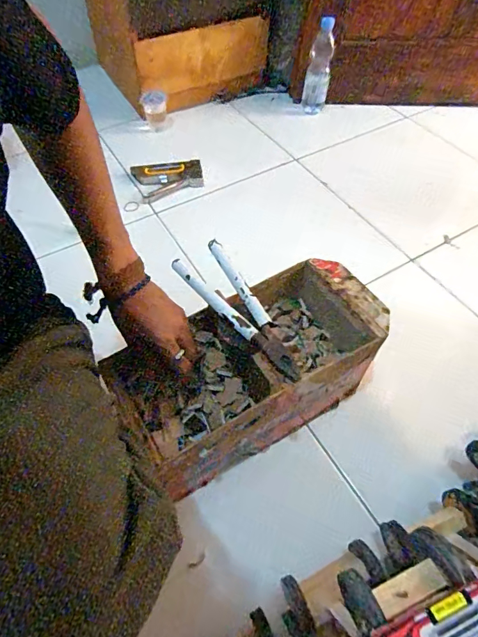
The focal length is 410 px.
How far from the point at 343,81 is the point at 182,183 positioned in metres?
0.581

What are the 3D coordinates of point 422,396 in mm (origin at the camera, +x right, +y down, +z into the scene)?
(339, 141, 793)

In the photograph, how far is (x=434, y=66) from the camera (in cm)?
105.1

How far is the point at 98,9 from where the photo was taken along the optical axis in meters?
0.965

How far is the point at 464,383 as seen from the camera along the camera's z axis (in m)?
0.768

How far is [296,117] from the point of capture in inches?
44.08

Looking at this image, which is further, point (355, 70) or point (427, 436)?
point (355, 70)

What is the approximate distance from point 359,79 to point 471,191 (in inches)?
17.53

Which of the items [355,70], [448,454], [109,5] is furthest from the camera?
[355,70]

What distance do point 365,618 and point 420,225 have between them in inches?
34.53

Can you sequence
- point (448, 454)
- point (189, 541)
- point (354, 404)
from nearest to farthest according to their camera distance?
1. point (189, 541)
2. point (448, 454)
3. point (354, 404)

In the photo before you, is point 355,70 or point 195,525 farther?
point 355,70

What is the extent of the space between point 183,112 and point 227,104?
0.132 meters

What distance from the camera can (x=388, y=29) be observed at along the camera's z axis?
970 mm

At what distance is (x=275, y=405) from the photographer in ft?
1.687

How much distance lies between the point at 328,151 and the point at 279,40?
345 mm

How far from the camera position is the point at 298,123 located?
110.7 centimetres

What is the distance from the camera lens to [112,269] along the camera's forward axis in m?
0.438

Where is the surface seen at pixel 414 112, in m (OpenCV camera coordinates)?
(0.509, -0.603, 1.168)

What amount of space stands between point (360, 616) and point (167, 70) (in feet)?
3.722

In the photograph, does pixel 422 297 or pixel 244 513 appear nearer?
pixel 244 513

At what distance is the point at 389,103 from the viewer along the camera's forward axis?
1.165 metres

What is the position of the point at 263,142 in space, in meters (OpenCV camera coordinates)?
(0.067, -0.477, 1.068)
